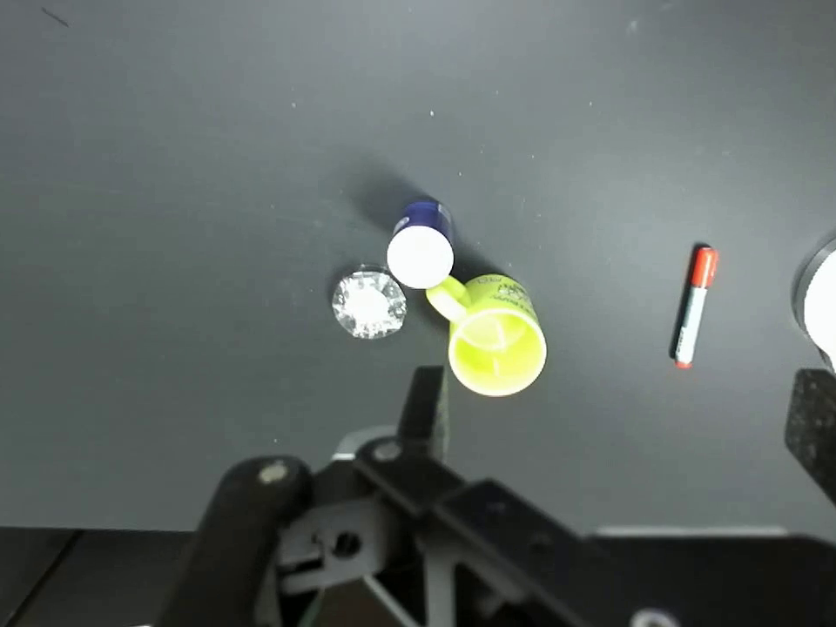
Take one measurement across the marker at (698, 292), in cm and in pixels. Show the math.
Actual size ≈ 13.2 cm
Opposite edges: (682, 367), (709, 247)
Size in the image = √((709 - 682)² + (367 - 247)²) = 123 px
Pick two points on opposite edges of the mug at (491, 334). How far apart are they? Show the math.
Actual size ≈ 11.7 cm
Opposite edges: (472, 279), (512, 394)
Size in the image = √((512 - 472)² + (394 - 279)²) = 122 px
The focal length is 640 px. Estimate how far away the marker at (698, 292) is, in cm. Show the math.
Distance = focal length · actual size / size in the image = 640 · 13.2 / 123 = 68.7 cm
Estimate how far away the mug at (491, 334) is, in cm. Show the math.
Distance = focal length · actual size / size in the image = 640 · 11.7 / 122 = 61.4 cm
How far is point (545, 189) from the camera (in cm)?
61.1
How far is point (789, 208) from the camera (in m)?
0.638
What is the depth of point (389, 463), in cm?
11.2
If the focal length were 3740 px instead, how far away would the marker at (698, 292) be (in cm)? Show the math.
Distance = focal length · actual size / size in the image = 3740 · 13.2 / 123 = 401.4 cm
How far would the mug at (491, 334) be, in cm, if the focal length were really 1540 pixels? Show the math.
Distance = focal length · actual size / size in the image = 1540 · 11.7 / 122 = 147.7 cm
